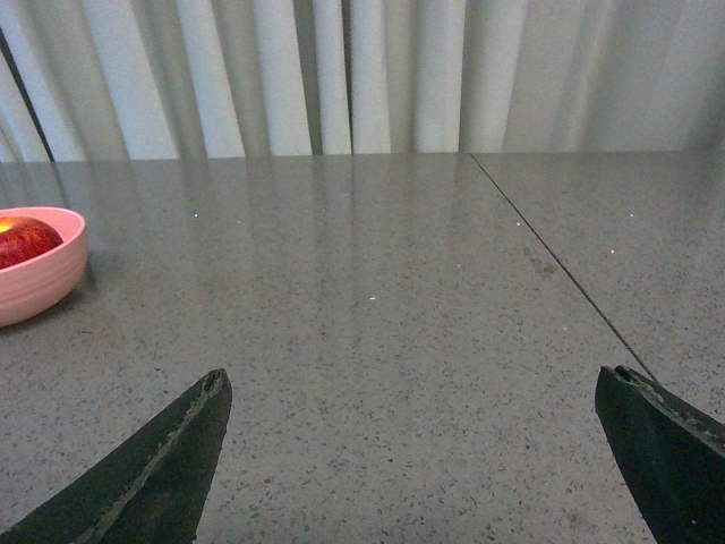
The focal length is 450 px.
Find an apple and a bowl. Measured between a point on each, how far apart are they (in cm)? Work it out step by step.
Apple: at (26, 237), depth ≈ 31.4 cm
Bowl: at (39, 282), depth ≈ 29.9 cm
Offset across the image ≈ 3.7 cm
Depth offset = 31.4 − 29.9 = 1.5 cm
Distance = √(offset across the image² + depth offset²) = √(3.7² + 1.5²) = 4.0 cm
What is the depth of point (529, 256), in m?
0.408
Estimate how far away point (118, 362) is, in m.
0.288
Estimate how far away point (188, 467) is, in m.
0.080
